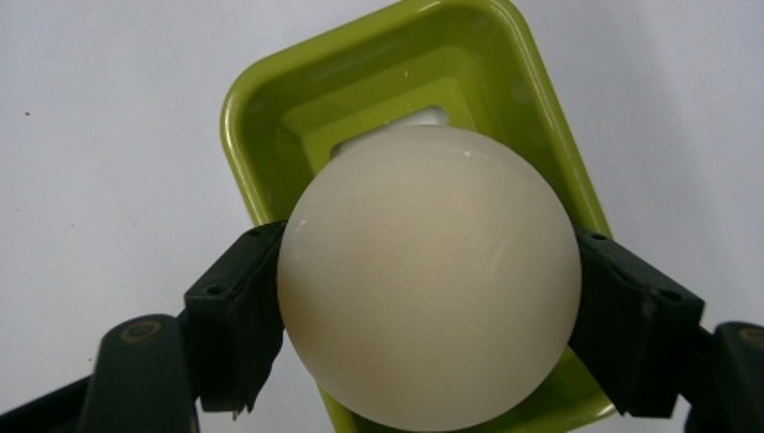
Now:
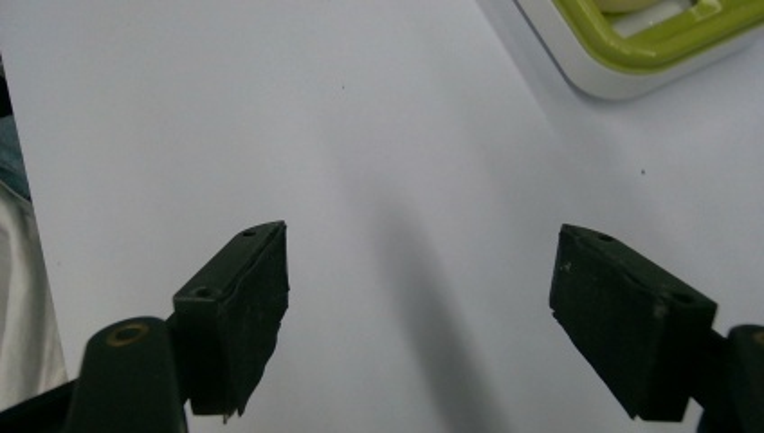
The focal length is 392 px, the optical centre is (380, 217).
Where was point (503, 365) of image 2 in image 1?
out of view
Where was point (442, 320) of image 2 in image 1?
out of view
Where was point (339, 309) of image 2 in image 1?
out of view
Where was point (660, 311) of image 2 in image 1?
on the gripper
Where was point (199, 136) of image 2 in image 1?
out of view
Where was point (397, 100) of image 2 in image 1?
hidden
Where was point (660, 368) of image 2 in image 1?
on the gripper
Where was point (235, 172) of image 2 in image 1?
out of view
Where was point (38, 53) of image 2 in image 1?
out of view
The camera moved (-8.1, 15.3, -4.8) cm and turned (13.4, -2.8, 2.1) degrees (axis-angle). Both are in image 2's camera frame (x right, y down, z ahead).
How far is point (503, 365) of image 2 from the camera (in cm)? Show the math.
Same point in image 1: out of view, so can't triangulate
Depth by eye ≈ 15.4 cm
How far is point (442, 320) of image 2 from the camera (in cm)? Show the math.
Same point in image 1: out of view, so can't triangulate
Depth by eye ≈ 16.0 cm
